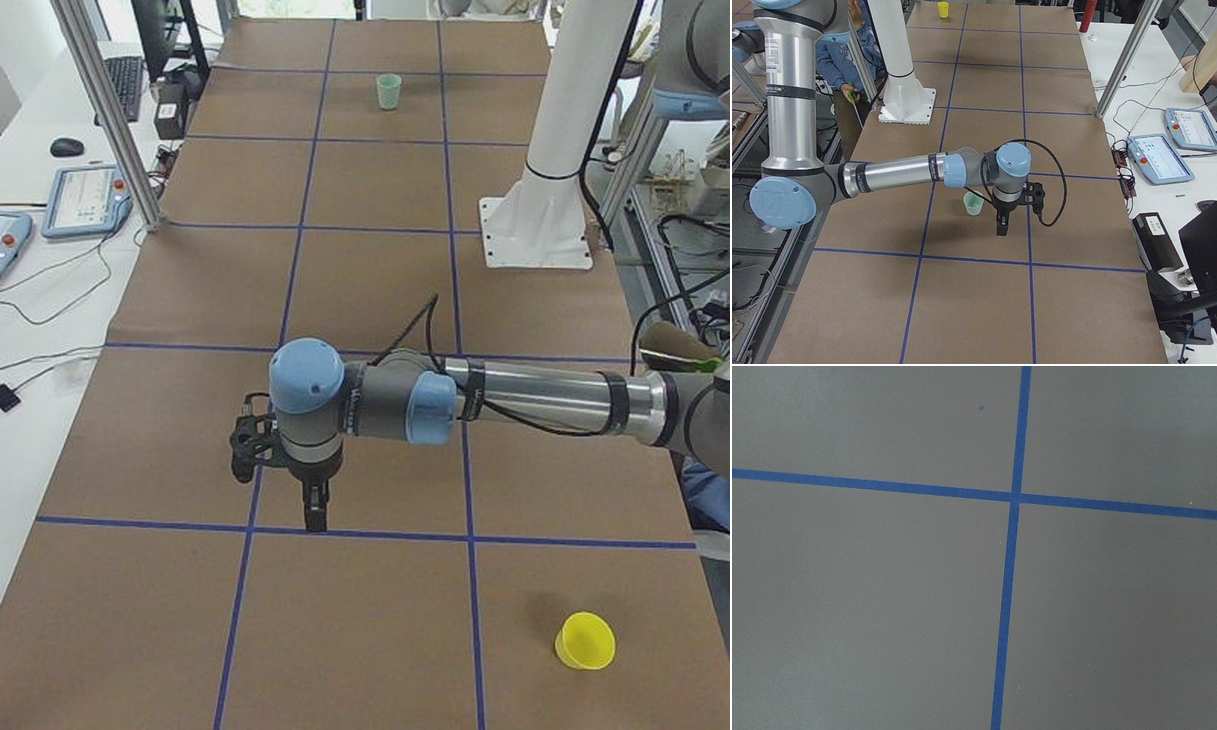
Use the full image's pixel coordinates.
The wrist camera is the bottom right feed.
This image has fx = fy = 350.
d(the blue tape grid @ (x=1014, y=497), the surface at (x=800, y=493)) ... 227 millimeters
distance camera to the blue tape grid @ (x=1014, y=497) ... 370 millimeters
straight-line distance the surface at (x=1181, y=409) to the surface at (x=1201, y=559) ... 159 millimeters
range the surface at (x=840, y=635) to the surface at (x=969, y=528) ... 177 millimeters
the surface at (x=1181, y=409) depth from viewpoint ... 368 millimeters
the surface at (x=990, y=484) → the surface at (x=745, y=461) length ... 263 millimeters
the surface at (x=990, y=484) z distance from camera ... 370 millimeters
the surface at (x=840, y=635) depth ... 372 millimeters
